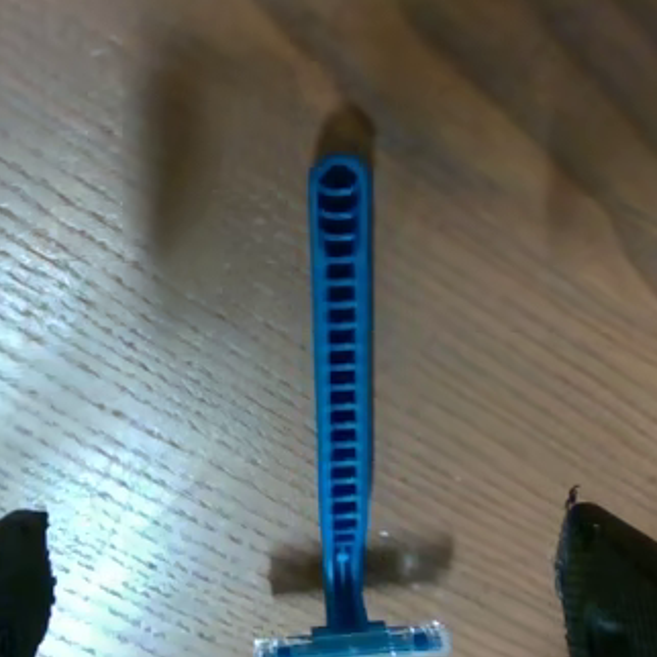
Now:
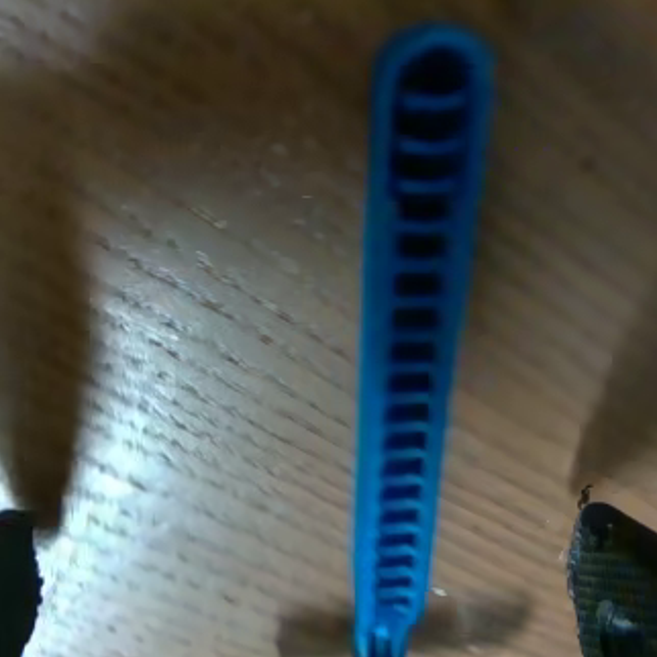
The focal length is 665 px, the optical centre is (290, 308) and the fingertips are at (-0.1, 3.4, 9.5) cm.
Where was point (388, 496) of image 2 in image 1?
[335, 456]
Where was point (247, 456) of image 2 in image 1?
[245, 421]
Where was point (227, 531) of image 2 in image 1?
[232, 481]
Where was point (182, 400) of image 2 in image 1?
[202, 380]
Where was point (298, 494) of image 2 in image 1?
[280, 452]
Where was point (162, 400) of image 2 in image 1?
[190, 381]
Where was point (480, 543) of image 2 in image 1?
[408, 492]
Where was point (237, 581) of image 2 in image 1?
[240, 524]
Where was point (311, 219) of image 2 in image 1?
[279, 261]
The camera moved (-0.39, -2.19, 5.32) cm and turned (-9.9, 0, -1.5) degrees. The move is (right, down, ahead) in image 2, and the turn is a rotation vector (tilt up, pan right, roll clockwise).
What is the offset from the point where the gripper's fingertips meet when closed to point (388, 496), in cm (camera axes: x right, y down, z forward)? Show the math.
Match in image 1: (335, 456)
Lens distortion: small
Corrected for the turn = (335, 456) rotated by (9.9, 0, 1.5) degrees = (332, 340)
Shift in y = 340 - 496 = -156 px
Pixels from centre = 340 - 308 = 32 px
Depth = (focal length · move down - pixels from centre · move ahead) / shift = (665 · (-2.19) - 32 · 5.32) / (-156) = (-1456.35 - 170.24) / (-156) = -1626.59 / (-156) = 10.4 cm
Right of the camera = (x - centre x) · depth / focal length = (388 - 290) · 10.4 / 665 = 1.5 cm
Down from the camera = (y - centre y) · depth / focal length = (496 - 308) · 10.4 / 665 = 2.9 cm
Offset = (right, down, depth) - fingertips = (1.5, 2.9, 10.4) - (-0.1, 3.4, 9.5) = (1.6, -0.5, 0.9) cm
If I closed now, would that point be between the fingertips? maybe
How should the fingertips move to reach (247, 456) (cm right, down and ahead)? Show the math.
Match in image 1: (245, 421)
Lens distortion: small
Corrected for the turn = (245, 421) rotated by (9.9, 0, 1.5) degrees = (244, 304)
Shift in y = 304 - 456 = -152 px
Pixels from centre = 304 - 308 = -4 px
Depth = (focal length · move down - pixels from centre · move ahead) / shift = (665 · (-2.19) - (-4) · 5.32) / (-152) = (-1456.35 - (-21.28)) / (-152) = -1435.07 / (-152) = 9.4 cm
Right of the camera = (x - centre x) · depth / focal length = (247 - 290) · 9.4 / 665 = -0.6 cm
Down from the camera = (y - centre y) · depth / focal length = (456 - 308) · 9.4 / 665 = 2.1 cm
Offset = (right, down, depth) - fingertips = (-0.6, 2.1, 9.4) - (-0.1, 3.4, 9.5) = (-0.5, -1.3, -0.1) cm
If I closed now, would that point be between the fingertips? maybe
